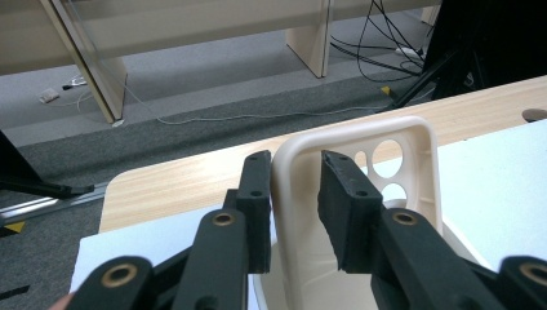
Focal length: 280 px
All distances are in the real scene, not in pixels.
<question>Pixel (93, 172) is how far from pixel (268, 38)?</question>
<answer>Approximately 1.50 m</answer>
<question>Measure how far pixel (174, 119) and pixel (120, 25) are from each other.</question>
<answer>Approximately 0.47 m</answer>
<question>Camera distance of pixel (120, 25)?</question>
<answer>Approximately 1.16 m</answer>
<question>Is pixel (376, 92) more than 0.66 m from where the picture was taken? Yes or no?</question>
<answer>Yes</answer>
<question>what is distance of pixel (93, 172) to the camera</question>
<answer>Approximately 1.19 m</answer>
<question>From the viewpoint of this shot, is pixel (125, 111) under 3.1 m away? Yes or no?</question>
<answer>Yes</answer>
<question>Out of pixel (268, 38) and pixel (174, 119), which is closer in?</question>
<answer>Pixel (174, 119)</answer>
<question>Range to pixel (212, 198)?</question>
<answer>Approximately 0.29 m</answer>
